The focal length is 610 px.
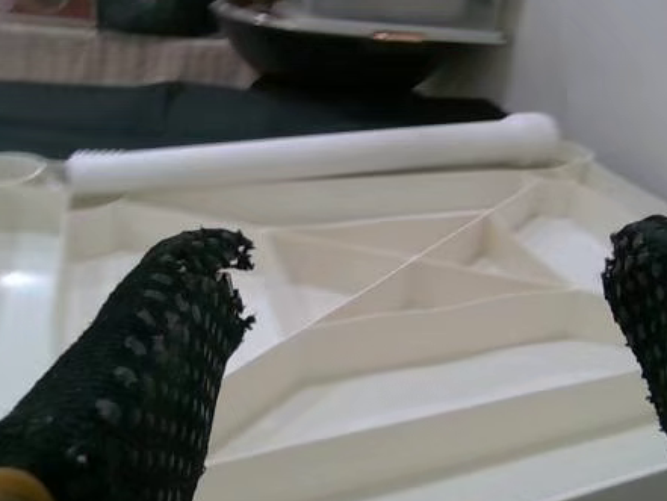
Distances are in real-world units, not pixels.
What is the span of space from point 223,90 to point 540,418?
0.598 meters

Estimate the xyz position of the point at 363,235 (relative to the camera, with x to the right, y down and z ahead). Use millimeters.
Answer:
(21, -10, 408)

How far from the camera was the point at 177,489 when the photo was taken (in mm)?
75

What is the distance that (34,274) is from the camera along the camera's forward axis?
35.5cm

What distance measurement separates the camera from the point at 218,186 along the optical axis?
0.420 m

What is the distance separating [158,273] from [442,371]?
0.820 ft

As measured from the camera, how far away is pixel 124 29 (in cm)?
102.9

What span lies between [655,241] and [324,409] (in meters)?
0.215

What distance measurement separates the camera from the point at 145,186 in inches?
15.88

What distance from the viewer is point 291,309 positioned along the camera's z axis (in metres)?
0.343

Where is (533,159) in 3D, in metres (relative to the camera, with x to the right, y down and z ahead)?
(0.177, -0.080, 0.529)

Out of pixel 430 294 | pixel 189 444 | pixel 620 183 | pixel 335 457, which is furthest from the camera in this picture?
pixel 620 183

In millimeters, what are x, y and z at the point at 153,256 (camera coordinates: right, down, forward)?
(-25, 1, 88)

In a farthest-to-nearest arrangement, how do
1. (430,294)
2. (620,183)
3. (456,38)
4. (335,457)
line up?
(456,38) > (620,183) > (430,294) > (335,457)

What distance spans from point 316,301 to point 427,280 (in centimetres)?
6.7

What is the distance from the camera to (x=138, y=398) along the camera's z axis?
2.64 inches

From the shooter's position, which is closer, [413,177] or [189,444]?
[189,444]

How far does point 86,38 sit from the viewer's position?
1.018 metres

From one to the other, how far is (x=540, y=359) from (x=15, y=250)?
30.9 centimetres

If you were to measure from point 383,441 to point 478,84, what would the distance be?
72.7 cm

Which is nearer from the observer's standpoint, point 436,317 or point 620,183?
point 436,317

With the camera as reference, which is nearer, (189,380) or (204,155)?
(189,380)

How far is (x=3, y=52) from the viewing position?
100.3 centimetres
